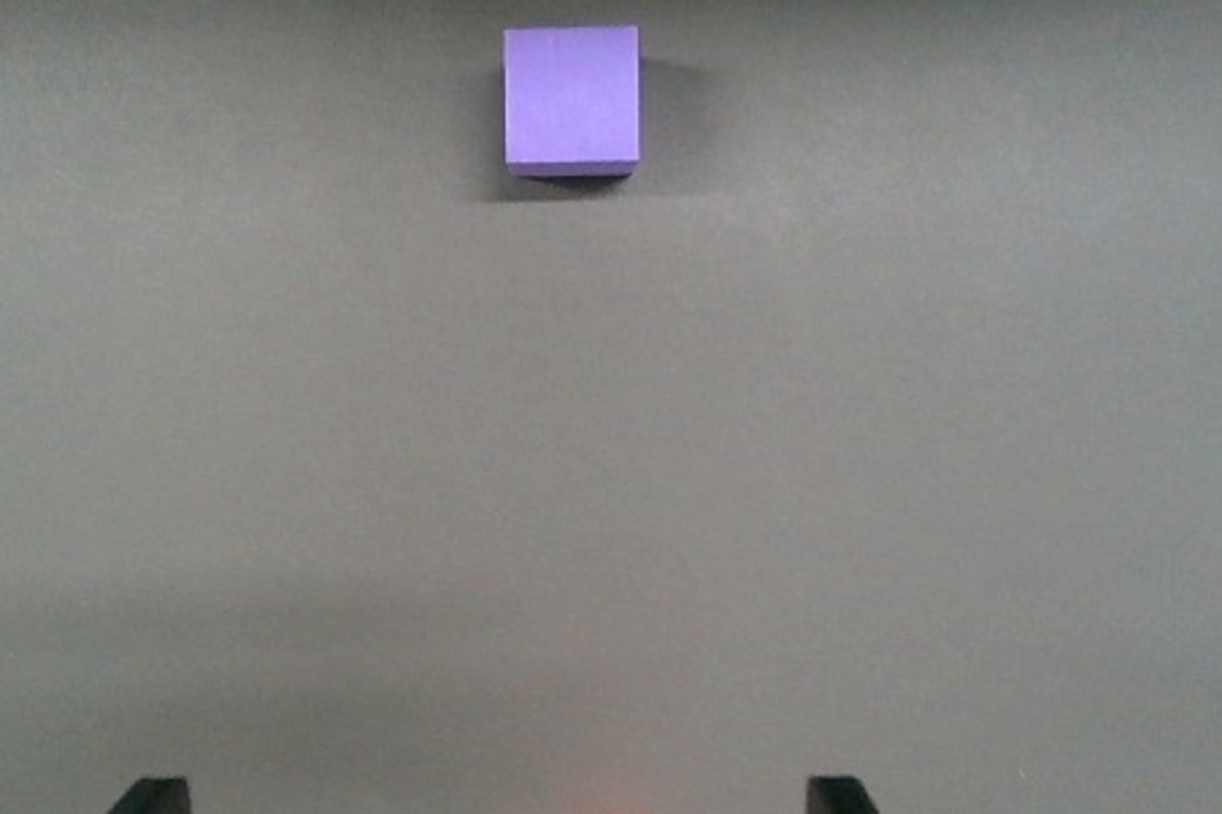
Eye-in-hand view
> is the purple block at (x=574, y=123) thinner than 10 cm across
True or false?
true
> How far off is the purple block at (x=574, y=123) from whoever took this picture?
47.6 cm
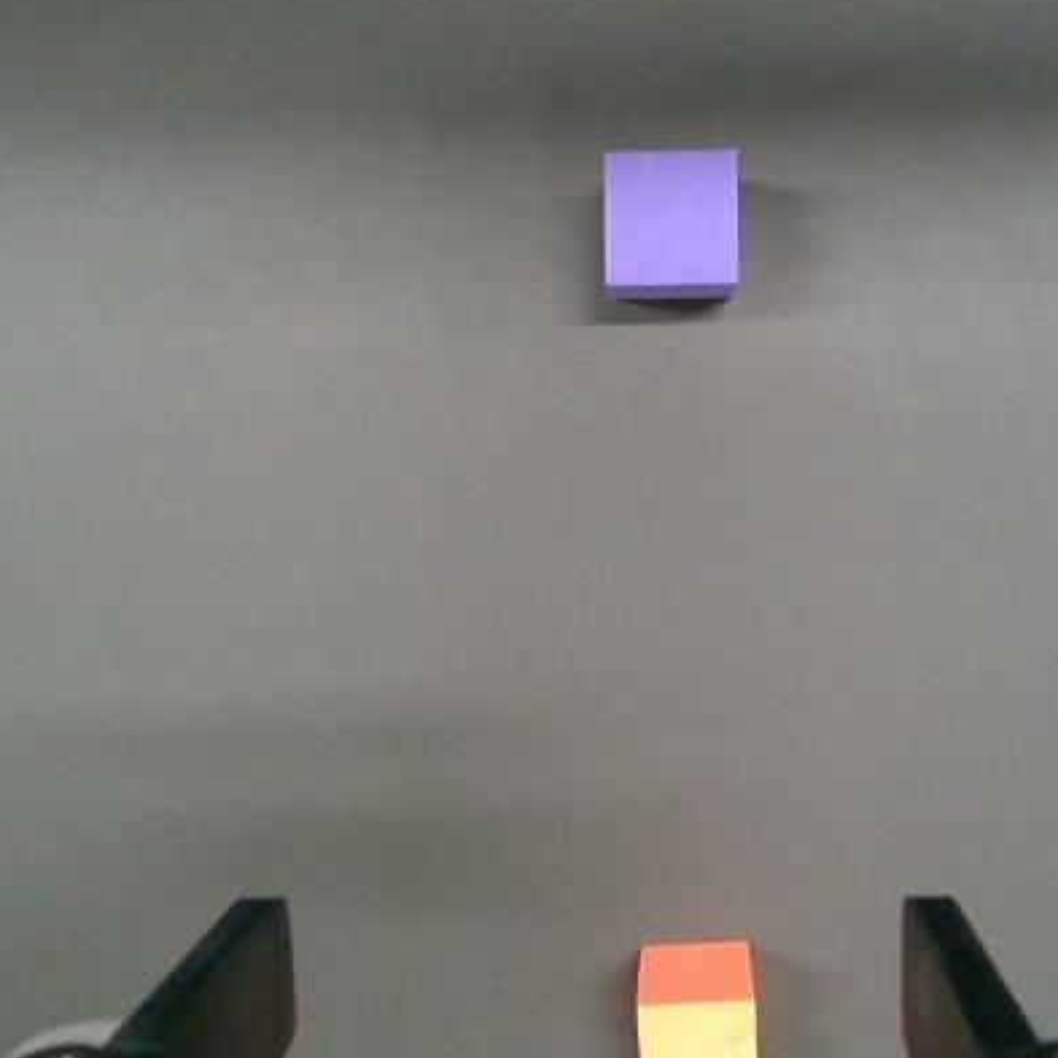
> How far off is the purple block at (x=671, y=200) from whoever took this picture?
47.2 cm
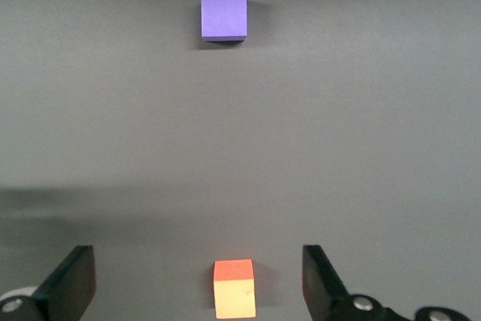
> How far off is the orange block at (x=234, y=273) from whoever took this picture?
54.5 cm
